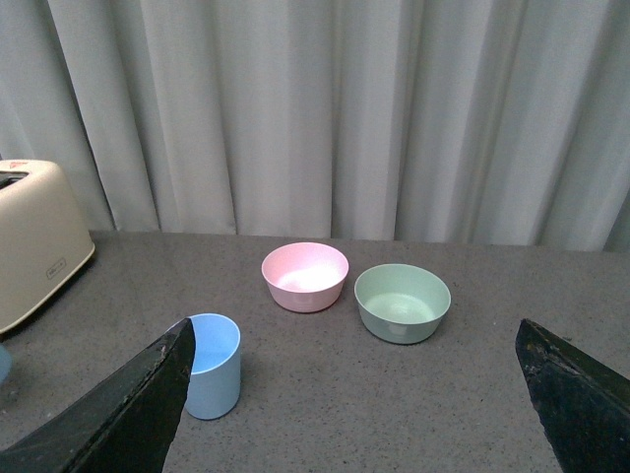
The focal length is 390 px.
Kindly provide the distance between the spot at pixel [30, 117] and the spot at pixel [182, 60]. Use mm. 266mm
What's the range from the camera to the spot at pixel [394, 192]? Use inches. 25.9in
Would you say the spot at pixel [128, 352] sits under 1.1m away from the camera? Yes
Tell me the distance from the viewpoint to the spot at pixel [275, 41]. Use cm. 53.5cm
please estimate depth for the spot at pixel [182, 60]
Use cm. 54.2cm
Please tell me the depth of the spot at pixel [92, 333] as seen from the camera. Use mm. 498mm
